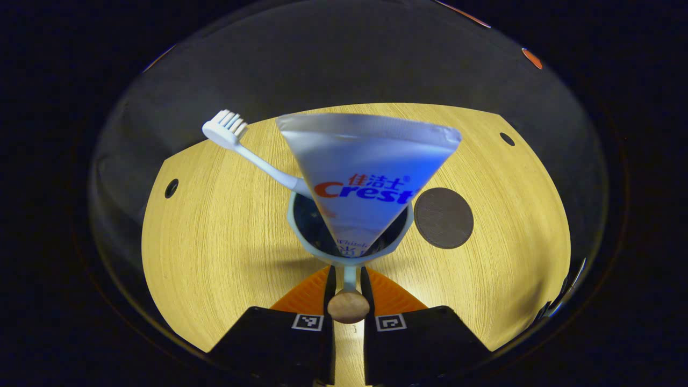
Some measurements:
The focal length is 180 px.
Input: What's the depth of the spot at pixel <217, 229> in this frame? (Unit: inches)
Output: 10.9 inches
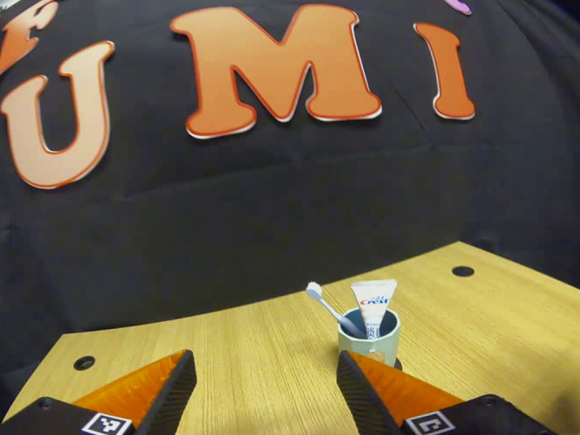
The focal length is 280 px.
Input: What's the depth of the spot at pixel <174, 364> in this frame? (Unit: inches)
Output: 4.3 inches
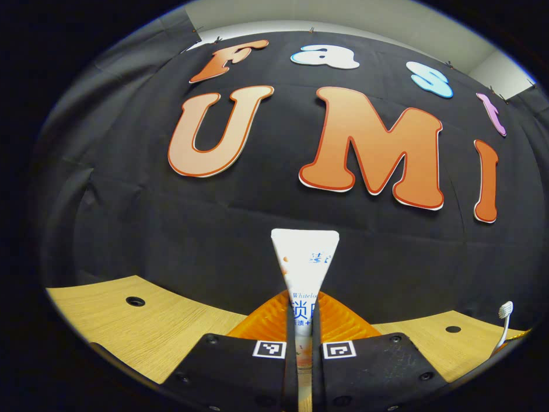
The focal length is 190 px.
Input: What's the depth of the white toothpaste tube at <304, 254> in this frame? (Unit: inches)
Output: 4.6 inches
